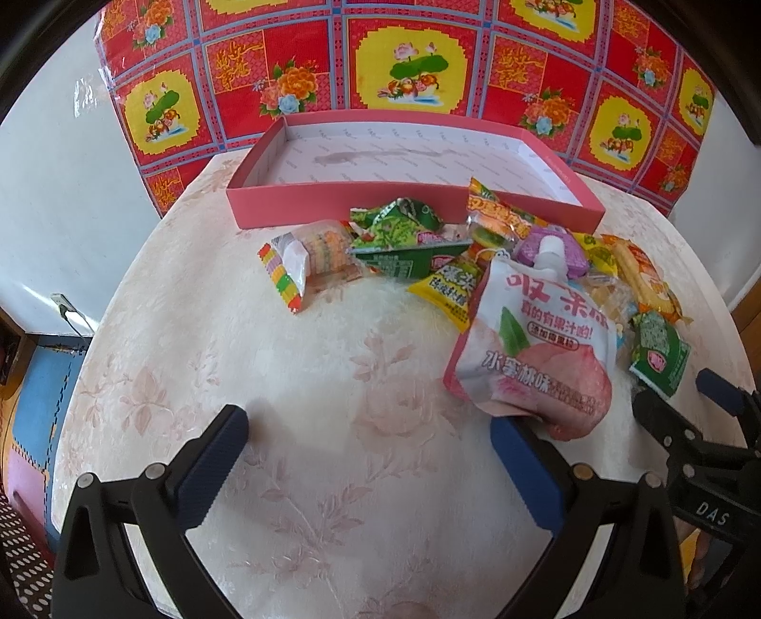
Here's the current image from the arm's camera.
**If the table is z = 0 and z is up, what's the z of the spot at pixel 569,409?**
Approximately 2.7cm.

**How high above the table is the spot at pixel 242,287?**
Approximately 0.0cm.

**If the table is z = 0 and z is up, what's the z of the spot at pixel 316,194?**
Approximately 2.1cm.

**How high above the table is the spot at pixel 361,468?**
Approximately 0.0cm.

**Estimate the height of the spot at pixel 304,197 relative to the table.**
Approximately 1.9cm.

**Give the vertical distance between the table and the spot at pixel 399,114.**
Approximately 2.6cm.

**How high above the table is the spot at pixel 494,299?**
Approximately 3.3cm.

